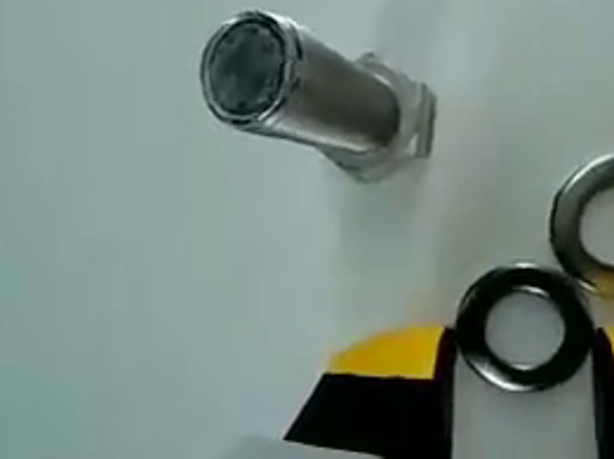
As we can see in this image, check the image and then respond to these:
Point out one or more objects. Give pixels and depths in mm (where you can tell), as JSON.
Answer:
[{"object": "thick threaded steel stud", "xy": [311, 92], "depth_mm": 77}, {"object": "worktop", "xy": [109, 314]}, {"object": "washer", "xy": [521, 323], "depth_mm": 123}]

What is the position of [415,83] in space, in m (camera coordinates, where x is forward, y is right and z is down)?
(0.122, 0.027, -0.037)

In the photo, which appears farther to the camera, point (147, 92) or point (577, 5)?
point (147, 92)

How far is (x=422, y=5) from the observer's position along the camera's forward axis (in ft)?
0.41

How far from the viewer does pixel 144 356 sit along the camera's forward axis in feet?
0.61

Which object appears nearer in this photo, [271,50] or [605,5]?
[271,50]

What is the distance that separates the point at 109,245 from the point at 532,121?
160 mm

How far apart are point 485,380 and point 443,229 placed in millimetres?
43

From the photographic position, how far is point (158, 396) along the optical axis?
0.610 feet

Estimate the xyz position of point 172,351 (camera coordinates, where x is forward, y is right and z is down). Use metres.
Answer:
(0.178, -0.053, 0.045)

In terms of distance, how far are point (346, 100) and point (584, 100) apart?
2.64 inches

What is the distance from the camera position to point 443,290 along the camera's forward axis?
13.1cm

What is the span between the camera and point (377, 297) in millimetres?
140

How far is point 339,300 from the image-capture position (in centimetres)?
14.5

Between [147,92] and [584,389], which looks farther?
[147,92]

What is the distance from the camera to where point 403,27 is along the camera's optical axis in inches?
5.09

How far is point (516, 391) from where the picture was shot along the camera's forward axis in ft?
0.41

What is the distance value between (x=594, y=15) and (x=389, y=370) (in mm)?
103
